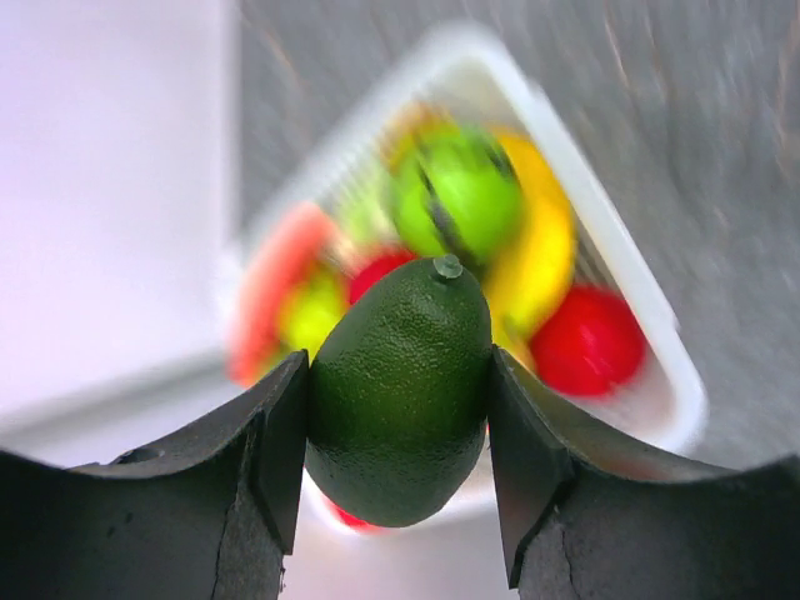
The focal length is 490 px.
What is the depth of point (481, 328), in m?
0.132
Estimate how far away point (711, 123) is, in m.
0.297
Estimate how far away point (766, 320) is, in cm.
30.1
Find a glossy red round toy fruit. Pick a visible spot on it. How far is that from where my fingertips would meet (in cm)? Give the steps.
Where the fingertips would meet: at (401, 363), depth ≈ 14.9 cm
Glossy red round toy fruit: at (588, 350), depth ≈ 29.3 cm
Ahead = object depth - fingertip depth = 29.3 - 14.9 = 14.4 cm
Right of the fingertips ≈ 11.0 cm
Down from the fingertips ≈ 1.1 cm
Total distance = √(ahead² + right² + down²) = √(14.4² + 11.0² + 1.1²) = 18.2 cm
